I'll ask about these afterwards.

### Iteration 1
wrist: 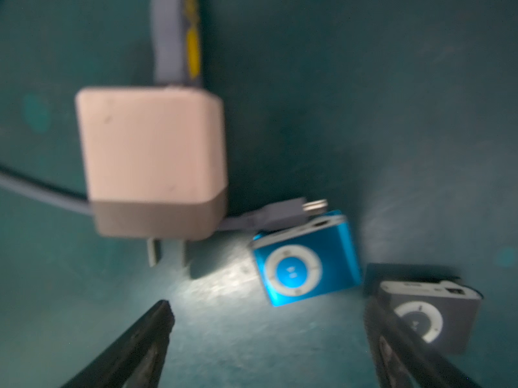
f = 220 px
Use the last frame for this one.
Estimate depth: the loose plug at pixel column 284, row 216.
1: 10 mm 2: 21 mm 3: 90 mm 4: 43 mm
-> 3

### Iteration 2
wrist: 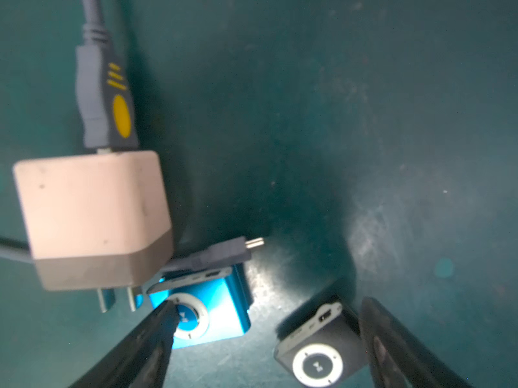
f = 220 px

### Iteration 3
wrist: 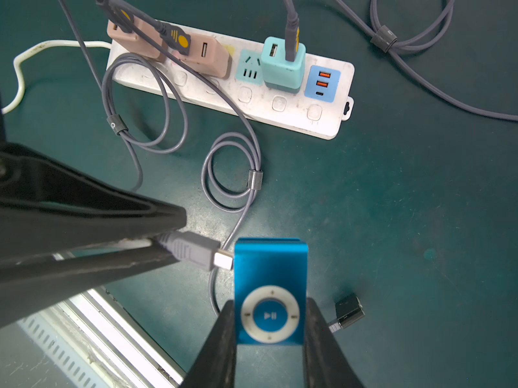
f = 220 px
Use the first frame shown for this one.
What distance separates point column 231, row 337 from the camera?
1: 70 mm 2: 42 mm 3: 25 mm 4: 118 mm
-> 4
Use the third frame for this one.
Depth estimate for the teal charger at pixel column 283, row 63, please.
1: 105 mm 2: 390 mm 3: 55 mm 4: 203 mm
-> 4
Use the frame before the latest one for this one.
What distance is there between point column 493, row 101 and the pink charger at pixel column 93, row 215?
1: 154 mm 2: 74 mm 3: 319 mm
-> 1
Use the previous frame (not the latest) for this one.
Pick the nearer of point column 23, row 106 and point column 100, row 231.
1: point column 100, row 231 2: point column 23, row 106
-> 1
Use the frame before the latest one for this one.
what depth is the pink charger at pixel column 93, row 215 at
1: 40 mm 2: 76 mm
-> 2
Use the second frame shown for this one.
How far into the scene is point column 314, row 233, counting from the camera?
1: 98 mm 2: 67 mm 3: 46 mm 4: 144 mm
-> 1
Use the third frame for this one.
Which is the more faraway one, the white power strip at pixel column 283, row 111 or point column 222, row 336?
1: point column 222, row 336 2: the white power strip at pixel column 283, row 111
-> 2
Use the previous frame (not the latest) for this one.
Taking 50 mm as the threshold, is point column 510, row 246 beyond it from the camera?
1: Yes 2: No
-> 1
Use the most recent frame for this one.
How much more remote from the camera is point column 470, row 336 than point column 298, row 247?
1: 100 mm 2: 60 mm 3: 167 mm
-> 3
